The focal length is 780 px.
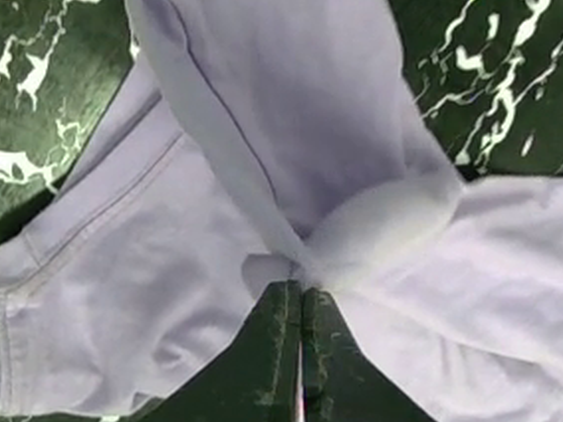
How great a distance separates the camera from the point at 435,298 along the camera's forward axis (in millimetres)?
389

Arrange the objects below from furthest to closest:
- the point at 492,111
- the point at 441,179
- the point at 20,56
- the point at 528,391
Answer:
the point at 528,391, the point at 492,111, the point at 441,179, the point at 20,56

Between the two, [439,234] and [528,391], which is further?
[528,391]

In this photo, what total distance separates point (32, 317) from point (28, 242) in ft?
0.103

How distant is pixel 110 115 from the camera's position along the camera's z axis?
0.327 meters

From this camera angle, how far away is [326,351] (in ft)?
0.354

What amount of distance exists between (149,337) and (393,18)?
0.183 metres

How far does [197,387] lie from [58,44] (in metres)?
0.247

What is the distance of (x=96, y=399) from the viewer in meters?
0.347

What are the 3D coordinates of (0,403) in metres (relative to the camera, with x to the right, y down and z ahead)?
(-0.116, 0.080, 0.324)

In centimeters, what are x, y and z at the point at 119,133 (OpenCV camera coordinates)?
(-6.8, -3.3, 33.0)

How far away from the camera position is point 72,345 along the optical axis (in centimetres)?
33.5

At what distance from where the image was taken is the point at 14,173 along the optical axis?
12.72 inches

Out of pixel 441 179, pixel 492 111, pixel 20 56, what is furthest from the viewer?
pixel 492 111

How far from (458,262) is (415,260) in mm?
29

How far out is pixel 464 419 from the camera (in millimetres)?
434

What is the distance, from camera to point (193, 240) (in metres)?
0.351

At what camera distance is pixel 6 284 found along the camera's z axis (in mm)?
318

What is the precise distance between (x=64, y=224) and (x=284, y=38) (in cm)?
12.0

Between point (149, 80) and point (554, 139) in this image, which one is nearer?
point (149, 80)

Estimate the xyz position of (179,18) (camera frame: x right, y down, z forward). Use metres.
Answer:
(-0.039, -0.074, 0.298)

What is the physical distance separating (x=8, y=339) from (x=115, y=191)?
0.075m

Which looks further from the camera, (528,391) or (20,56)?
(528,391)
